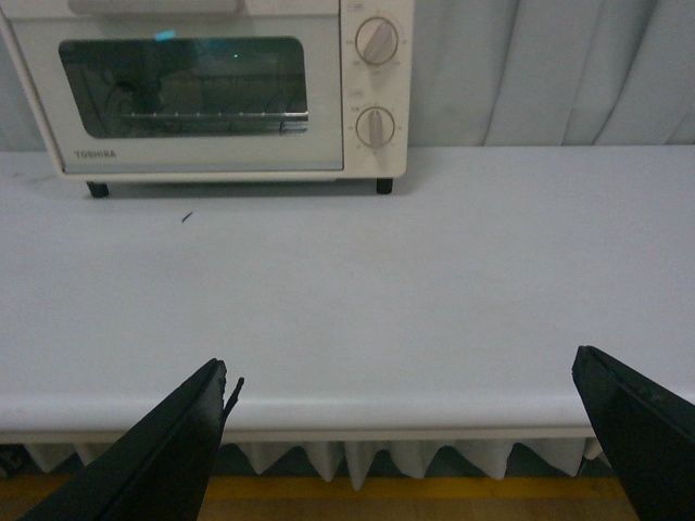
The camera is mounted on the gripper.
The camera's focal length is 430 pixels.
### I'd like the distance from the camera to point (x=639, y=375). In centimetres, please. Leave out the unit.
8.6

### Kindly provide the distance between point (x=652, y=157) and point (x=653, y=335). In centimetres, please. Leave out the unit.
47.8

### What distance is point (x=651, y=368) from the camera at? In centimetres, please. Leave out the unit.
28.9

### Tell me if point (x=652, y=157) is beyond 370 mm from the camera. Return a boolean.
True

